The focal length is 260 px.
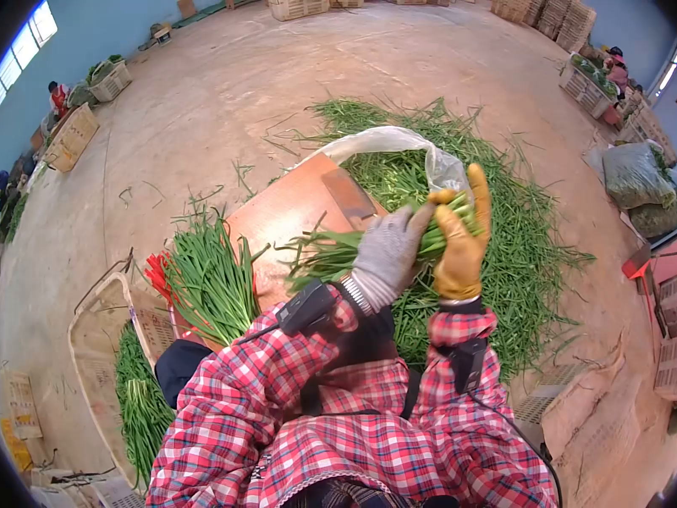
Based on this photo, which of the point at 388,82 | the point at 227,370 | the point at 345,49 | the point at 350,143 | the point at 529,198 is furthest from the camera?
the point at 345,49

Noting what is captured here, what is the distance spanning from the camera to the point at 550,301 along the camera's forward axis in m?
0.852

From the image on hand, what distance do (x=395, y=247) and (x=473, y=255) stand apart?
0.314ft

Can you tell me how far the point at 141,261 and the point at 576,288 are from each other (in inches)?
81.38

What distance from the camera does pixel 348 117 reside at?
1173 millimetres

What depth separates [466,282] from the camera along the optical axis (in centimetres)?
27.9

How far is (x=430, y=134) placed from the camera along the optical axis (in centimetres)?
114.0

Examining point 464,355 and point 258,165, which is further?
point 258,165

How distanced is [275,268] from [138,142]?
1467mm

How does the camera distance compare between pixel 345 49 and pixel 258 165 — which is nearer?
pixel 258 165

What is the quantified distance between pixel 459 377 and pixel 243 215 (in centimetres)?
65.7

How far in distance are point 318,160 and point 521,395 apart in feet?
3.801

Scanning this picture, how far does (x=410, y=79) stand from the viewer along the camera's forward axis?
1320 millimetres

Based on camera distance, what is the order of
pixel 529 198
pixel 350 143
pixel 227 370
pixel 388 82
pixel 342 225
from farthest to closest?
1. pixel 388 82
2. pixel 529 198
3. pixel 350 143
4. pixel 342 225
5. pixel 227 370

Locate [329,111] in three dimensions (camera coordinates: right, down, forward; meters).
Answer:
(-0.054, -0.728, 1.193)

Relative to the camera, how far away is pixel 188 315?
60.6 cm

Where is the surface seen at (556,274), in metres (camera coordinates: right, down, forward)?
(1.004, 0.092, 0.886)

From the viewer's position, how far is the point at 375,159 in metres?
0.897

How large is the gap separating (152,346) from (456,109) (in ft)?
5.802

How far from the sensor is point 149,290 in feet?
2.976

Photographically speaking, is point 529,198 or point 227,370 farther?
point 529,198

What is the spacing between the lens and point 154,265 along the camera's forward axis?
686mm

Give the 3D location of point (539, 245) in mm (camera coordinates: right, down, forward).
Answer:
(906, -41, 920)
